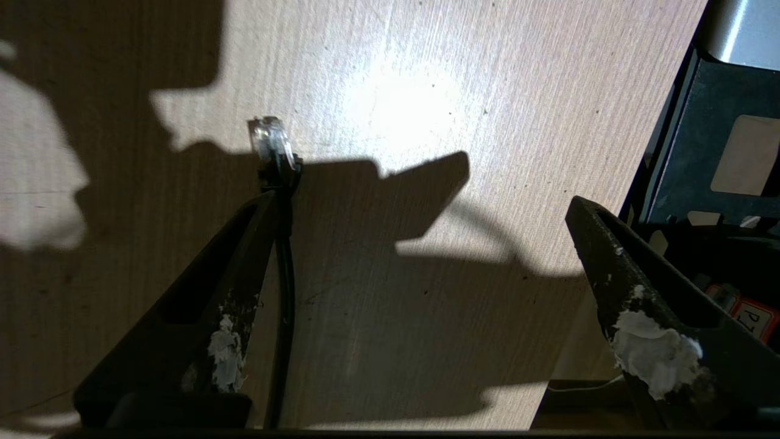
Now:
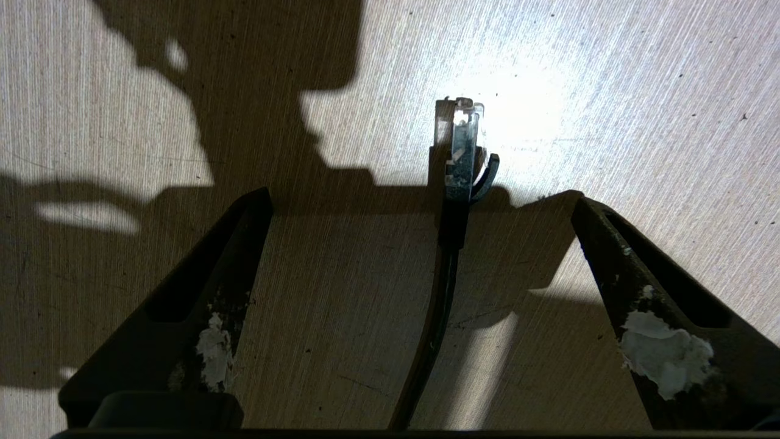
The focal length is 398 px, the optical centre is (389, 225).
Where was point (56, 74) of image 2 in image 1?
out of view
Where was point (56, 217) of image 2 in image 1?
out of view
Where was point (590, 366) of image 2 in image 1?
[421, 318]
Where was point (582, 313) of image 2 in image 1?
[405, 275]
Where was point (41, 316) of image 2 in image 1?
out of view
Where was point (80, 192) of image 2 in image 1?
out of view
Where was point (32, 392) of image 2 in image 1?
out of view
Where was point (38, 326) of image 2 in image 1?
out of view
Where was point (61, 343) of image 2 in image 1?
out of view
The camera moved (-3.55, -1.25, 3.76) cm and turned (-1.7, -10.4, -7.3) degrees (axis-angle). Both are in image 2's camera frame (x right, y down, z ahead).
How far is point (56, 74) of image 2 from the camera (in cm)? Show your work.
Match in image 1: out of view, so can't triangulate
Depth by eye ≈ 12.9 cm
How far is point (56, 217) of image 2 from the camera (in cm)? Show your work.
Match in image 1: out of view, so can't triangulate
Depth by eye ≈ 14.9 cm
